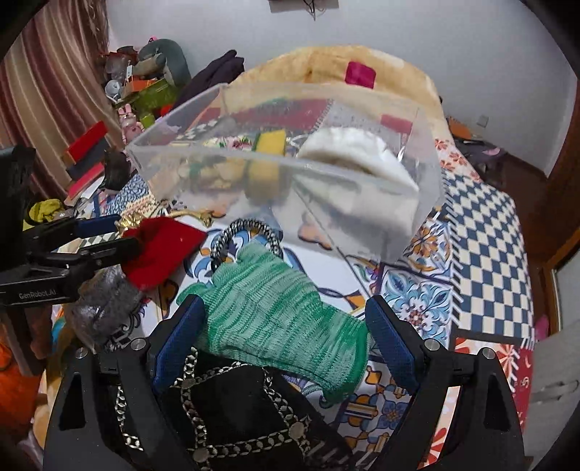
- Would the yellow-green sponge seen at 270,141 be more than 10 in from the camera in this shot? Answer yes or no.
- no
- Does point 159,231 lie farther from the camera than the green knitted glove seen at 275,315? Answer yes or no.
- yes
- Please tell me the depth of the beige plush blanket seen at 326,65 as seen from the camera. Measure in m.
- approximately 0.490 m
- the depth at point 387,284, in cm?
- approximately 14.4 cm
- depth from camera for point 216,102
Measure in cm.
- approximately 24.6 cm
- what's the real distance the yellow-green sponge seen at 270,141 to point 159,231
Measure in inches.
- approximately 5.1 in
